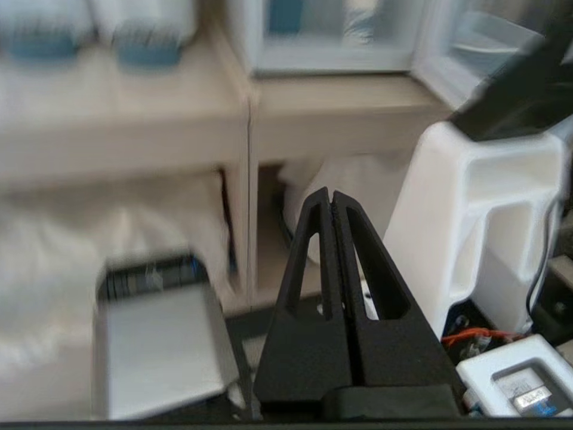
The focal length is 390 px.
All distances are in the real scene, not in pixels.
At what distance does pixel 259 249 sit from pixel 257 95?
53.8cm

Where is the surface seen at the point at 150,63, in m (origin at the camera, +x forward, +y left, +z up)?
(0.741, 0.256, 0.287)

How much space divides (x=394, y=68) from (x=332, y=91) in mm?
175

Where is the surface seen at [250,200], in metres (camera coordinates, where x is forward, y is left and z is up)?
(0.791, 0.073, 0.030)

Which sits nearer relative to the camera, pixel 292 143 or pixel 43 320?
pixel 292 143

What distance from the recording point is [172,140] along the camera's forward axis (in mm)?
649

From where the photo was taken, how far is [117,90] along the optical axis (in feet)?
2.237

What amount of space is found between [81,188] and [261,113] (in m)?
0.510

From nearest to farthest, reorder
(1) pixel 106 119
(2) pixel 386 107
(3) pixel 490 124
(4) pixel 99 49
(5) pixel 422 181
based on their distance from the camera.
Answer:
(3) pixel 490 124 < (5) pixel 422 181 < (1) pixel 106 119 < (2) pixel 386 107 < (4) pixel 99 49

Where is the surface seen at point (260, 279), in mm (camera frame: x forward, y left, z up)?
(1022, 68, -168)

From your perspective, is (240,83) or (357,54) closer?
(240,83)

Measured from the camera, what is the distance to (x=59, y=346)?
0.883 metres

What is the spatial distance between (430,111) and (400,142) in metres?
0.081

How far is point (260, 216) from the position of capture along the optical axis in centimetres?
118.2

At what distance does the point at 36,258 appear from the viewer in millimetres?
842

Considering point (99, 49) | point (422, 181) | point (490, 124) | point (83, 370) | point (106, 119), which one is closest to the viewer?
point (490, 124)

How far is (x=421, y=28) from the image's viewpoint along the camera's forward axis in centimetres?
74.3

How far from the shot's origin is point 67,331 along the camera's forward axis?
2.873 ft

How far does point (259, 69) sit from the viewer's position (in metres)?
0.749

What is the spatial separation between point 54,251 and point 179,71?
0.469 meters

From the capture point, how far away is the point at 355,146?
0.765 m

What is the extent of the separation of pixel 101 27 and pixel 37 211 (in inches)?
16.27

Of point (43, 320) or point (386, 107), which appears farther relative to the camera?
point (43, 320)
